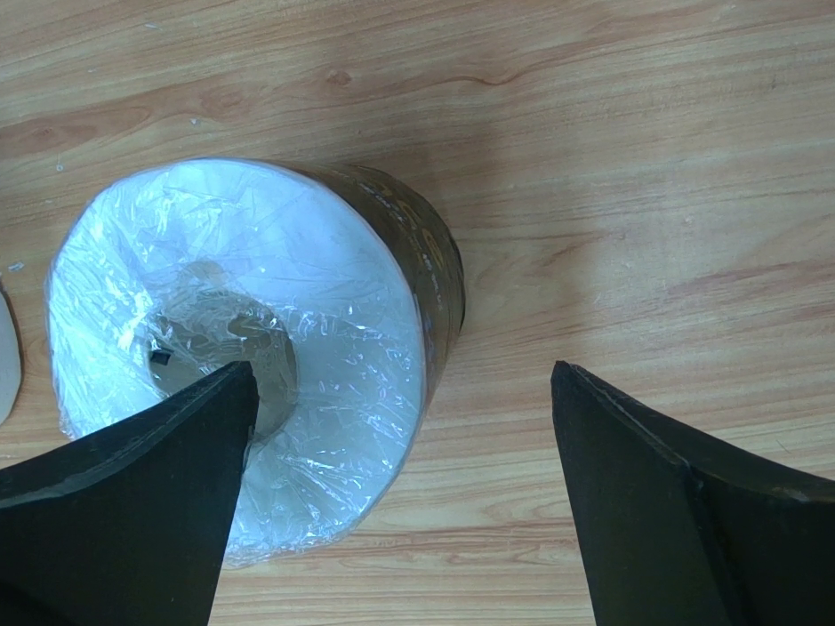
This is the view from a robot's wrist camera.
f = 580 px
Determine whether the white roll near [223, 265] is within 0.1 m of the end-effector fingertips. Yes
